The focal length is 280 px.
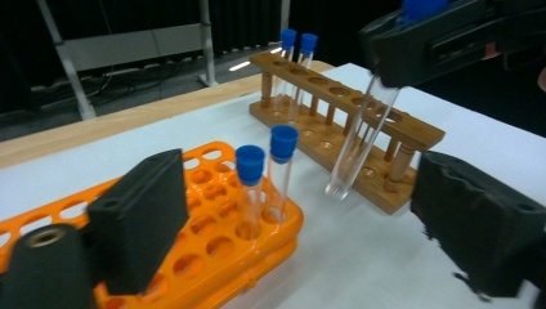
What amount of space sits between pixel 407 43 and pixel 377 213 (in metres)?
0.202

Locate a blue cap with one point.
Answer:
(424, 8)

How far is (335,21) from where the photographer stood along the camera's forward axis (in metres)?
1.261

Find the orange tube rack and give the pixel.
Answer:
(213,232)

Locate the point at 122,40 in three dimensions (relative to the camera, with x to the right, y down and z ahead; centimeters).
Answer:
(-79.1, -60.5, 146.4)

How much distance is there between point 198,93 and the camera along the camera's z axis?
502 mm

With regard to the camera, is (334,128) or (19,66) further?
(19,66)

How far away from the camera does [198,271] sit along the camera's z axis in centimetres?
17.0

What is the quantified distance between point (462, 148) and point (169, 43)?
1651 millimetres

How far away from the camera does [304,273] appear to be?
0.221 m

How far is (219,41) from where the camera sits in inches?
90.01

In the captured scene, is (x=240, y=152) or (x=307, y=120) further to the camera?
(x=307, y=120)

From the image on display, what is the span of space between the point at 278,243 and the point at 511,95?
96.0 centimetres

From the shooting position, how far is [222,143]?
10.60 inches

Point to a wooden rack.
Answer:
[348, 129]

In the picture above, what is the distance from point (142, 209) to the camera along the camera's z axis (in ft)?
0.244

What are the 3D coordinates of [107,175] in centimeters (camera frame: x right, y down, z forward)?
(-17.7, 2.2, 29.8)

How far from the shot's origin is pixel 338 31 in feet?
4.165

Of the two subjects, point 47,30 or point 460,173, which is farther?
point 47,30

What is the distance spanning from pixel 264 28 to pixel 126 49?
1356mm
